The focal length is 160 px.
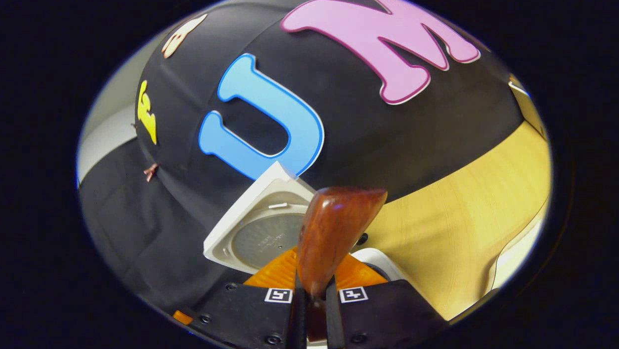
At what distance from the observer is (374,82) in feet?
0.70

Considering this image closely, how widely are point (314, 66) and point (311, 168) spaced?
0.25 meters

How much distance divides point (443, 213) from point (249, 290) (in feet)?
1.57

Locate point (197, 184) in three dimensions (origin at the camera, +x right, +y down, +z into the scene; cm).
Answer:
(-39.2, 3.7, 46.0)

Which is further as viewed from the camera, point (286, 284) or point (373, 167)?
point (373, 167)

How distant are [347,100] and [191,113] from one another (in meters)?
0.35

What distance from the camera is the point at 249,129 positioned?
315mm

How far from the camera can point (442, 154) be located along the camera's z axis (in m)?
0.30

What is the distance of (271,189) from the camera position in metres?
0.17

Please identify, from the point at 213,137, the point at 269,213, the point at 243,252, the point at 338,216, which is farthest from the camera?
the point at 213,137

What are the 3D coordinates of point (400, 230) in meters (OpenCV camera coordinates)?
(0.280, 0.193, 0.403)

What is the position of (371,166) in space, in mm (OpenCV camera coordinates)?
(146, -22, 354)

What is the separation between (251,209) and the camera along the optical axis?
173mm

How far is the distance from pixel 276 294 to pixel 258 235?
5.91 inches

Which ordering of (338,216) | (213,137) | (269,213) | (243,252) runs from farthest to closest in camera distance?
(213,137) > (243,252) > (269,213) > (338,216)

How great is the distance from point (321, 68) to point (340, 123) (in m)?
0.12

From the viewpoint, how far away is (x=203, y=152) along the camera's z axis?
14.54 inches

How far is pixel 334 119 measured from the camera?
280 millimetres

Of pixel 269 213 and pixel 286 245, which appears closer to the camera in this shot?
pixel 269 213

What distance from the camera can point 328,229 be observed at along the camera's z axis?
0.205 feet

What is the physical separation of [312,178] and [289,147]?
10.7 cm

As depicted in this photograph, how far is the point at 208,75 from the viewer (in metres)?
0.22

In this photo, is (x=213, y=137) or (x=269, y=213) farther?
(x=213, y=137)
